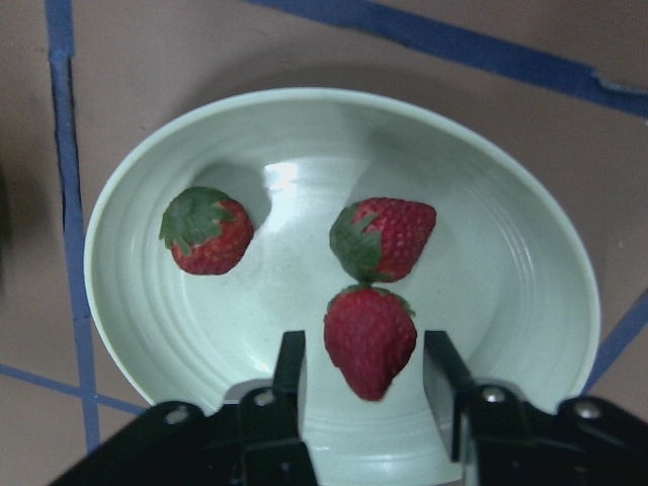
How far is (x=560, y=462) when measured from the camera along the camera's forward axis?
98 millimetres

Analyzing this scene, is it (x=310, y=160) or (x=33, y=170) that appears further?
(x=33, y=170)

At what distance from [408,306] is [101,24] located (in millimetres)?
151

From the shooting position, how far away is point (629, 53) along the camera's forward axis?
0.140 metres

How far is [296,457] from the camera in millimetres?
82

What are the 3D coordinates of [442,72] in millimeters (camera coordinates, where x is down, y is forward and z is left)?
(-54, 150, -35)

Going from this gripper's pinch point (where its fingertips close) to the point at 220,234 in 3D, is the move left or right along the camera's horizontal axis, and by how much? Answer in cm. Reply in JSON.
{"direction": "left", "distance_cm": 5.0}

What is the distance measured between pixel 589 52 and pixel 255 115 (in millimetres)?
102

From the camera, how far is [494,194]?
0.152 metres

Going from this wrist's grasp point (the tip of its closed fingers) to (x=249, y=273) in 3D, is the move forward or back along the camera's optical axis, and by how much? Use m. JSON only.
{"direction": "forward", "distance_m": 0.039}

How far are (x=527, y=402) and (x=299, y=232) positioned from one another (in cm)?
10.0

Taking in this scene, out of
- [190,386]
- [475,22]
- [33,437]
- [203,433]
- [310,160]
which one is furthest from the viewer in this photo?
[33,437]

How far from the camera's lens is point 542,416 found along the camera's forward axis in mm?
111

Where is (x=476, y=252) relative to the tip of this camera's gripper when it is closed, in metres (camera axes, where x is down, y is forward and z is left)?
(-0.035, 0.014, -0.041)

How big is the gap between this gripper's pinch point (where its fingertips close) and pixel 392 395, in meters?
0.074

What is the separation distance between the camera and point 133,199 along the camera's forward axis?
0.171 metres

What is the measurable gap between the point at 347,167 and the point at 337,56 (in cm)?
3.6

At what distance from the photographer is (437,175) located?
0.157m

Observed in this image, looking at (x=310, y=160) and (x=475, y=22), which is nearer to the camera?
(x=475, y=22)

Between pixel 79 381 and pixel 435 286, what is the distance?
213mm

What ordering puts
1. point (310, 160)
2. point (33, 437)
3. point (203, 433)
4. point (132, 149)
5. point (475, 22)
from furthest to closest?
point (33, 437) → point (132, 149) → point (310, 160) → point (475, 22) → point (203, 433)

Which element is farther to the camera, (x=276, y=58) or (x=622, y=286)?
(x=622, y=286)

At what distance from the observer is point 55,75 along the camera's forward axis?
172 mm

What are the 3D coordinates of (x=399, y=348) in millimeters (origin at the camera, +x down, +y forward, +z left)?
(34, 151, -21)

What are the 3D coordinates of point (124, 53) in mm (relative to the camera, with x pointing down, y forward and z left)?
(-65, 164, 72)

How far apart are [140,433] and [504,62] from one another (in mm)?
142

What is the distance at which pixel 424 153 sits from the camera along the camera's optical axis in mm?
151
